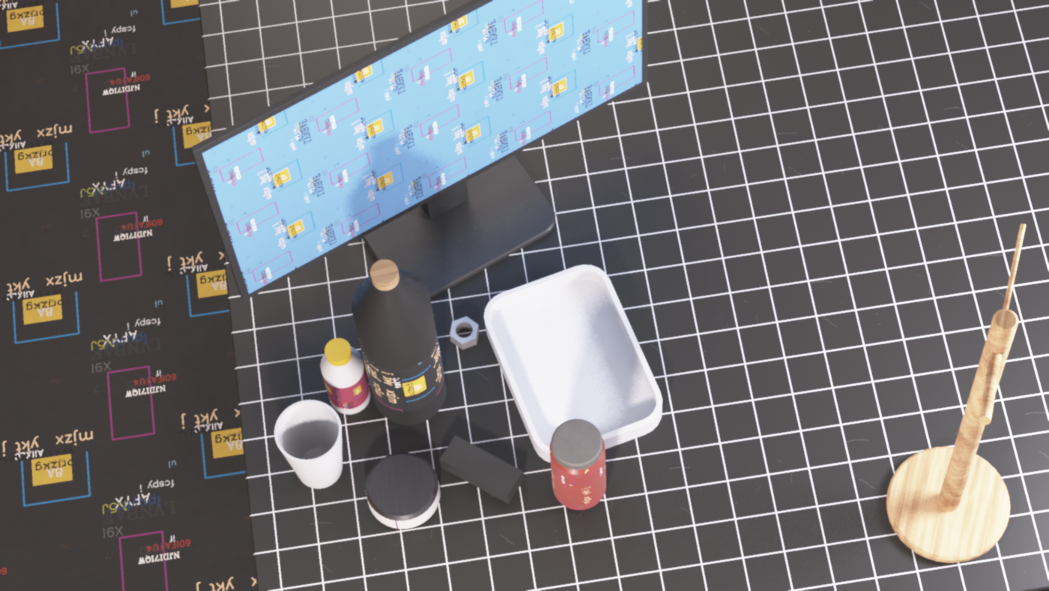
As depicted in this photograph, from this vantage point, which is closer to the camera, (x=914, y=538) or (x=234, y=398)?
(x=914, y=538)

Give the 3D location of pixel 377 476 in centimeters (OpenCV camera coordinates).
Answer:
(-17.1, 21.0, 271.8)

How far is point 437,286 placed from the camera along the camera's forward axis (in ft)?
9.362

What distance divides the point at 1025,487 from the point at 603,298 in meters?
0.546

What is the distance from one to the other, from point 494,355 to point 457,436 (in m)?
0.127

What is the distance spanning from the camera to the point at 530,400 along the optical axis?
9.145ft

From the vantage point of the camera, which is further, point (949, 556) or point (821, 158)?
point (821, 158)

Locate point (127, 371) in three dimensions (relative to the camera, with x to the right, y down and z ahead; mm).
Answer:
(-639, 123, 3780)

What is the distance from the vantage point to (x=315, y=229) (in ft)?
8.989

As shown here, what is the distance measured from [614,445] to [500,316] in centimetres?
21.7

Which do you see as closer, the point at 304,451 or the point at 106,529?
the point at 304,451

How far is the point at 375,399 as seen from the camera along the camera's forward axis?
2767 mm

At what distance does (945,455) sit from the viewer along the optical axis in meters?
2.720

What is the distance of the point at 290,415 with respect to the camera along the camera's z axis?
8.830 feet

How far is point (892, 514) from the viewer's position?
2690 millimetres

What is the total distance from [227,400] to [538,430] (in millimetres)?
1096

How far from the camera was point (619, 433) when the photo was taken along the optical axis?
2.734 metres

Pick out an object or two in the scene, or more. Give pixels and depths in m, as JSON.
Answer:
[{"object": "can", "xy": [402, 490], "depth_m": 2.708}, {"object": "monitor", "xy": [420, 142], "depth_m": 2.711}]
